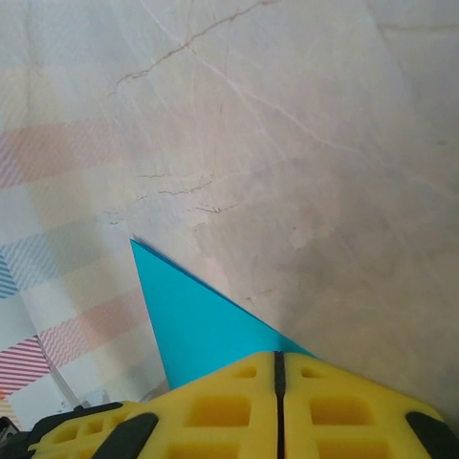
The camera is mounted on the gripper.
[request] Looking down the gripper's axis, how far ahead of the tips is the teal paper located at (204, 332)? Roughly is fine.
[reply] 1 in
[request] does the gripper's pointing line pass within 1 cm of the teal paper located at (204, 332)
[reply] nope
